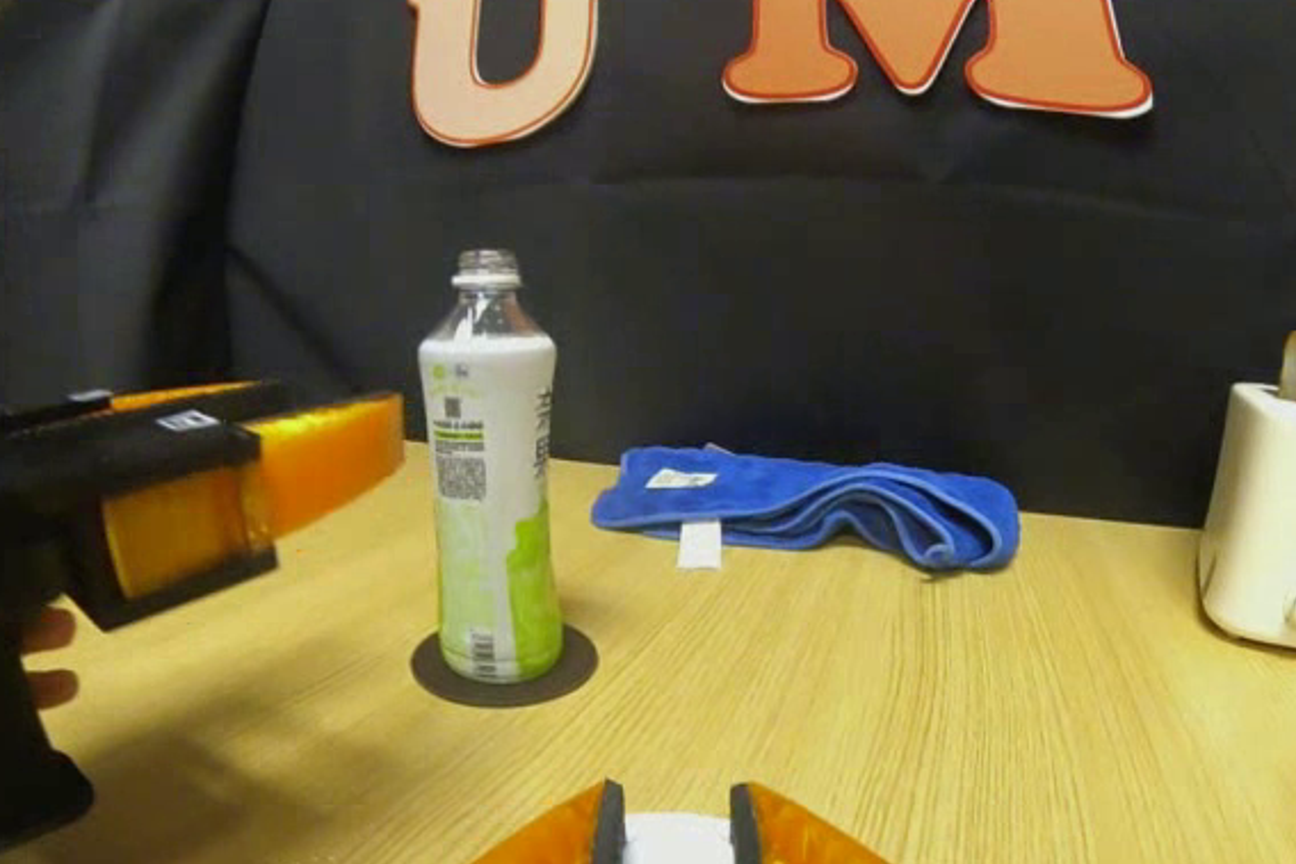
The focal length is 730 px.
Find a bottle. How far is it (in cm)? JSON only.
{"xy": [493, 470], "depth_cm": 30.9}
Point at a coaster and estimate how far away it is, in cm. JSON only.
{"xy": [507, 694], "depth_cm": 32.9}
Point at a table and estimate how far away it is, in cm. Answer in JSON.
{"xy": [1141, 778], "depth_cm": 23.0}
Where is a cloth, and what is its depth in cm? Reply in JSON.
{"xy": [811, 504], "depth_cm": 53.1}
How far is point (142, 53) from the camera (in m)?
0.660
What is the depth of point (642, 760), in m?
0.278
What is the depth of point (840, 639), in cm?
38.3
